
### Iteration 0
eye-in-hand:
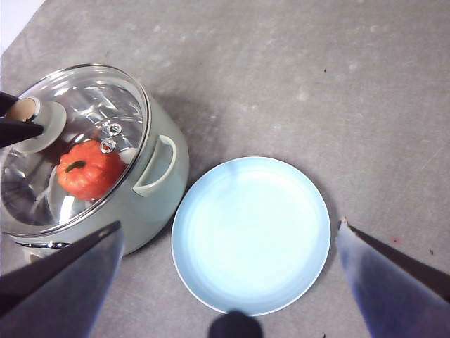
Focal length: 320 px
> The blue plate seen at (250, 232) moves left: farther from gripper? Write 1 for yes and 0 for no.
0
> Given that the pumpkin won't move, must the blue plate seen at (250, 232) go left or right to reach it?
left
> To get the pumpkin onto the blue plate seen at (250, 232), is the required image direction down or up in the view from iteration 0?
down

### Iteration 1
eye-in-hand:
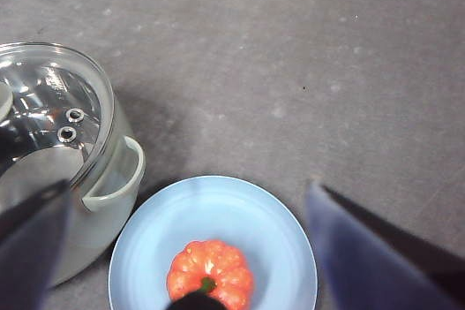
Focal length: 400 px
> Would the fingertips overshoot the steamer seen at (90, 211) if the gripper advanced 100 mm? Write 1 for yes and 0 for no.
0
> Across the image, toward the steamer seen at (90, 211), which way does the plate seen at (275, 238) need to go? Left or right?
left
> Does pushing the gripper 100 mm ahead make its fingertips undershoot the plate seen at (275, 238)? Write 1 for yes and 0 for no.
1
